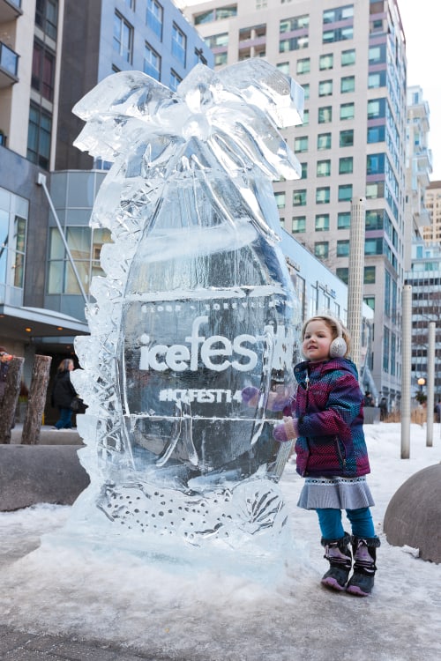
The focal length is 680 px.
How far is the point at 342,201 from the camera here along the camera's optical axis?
210ft

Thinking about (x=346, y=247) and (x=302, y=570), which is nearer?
(x=302, y=570)

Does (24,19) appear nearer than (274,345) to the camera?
No

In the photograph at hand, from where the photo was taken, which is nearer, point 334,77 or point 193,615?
point 193,615

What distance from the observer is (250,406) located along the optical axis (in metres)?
4.15

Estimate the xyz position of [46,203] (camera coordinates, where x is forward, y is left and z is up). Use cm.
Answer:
(2336, 596, 436)

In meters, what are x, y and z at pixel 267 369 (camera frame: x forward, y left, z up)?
(4.13, -0.29, -0.24)

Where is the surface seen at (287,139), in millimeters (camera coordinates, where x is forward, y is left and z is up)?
(67062, -6631, 18766)

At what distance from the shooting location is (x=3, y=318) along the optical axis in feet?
60.4

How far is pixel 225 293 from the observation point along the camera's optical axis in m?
4.29

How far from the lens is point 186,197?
14.9 ft

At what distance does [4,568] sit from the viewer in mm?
3883

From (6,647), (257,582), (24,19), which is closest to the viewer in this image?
(6,647)

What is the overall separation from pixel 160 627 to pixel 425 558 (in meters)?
2.19

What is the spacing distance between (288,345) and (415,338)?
62.7 metres

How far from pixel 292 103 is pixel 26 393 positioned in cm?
1607

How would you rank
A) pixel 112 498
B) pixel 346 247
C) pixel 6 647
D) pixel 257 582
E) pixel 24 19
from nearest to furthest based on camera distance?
1. pixel 6 647
2. pixel 257 582
3. pixel 112 498
4. pixel 24 19
5. pixel 346 247

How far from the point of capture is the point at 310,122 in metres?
66.7

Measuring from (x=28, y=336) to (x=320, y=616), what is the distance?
64.7 feet

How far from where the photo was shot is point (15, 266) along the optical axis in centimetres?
2211

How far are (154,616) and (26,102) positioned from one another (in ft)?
75.4

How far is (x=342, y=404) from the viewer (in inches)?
144

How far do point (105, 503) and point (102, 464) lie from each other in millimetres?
248
